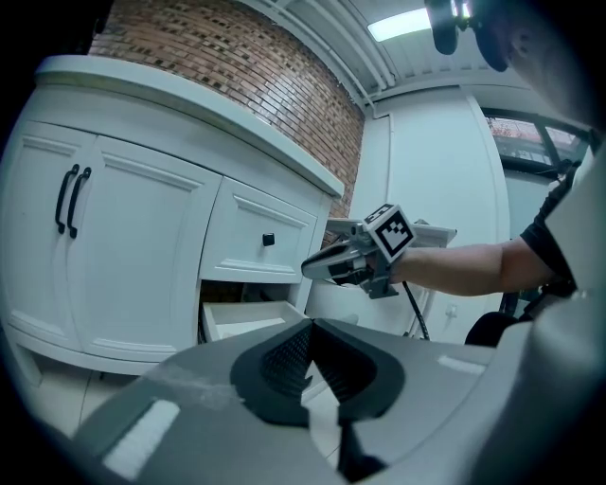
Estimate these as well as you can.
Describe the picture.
A fisheye view past a gripper's jaws shows a white cabinet with an open lower drawer, a brick wall behind it, and a person's arm with another gripper bearing a black-and-white marker cube.
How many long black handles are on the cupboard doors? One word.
Two
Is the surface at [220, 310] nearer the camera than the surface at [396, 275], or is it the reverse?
surface at [396, 275]
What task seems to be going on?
Someone seems to be using hand-held grippers to open or close a drawer in a white cabinet.
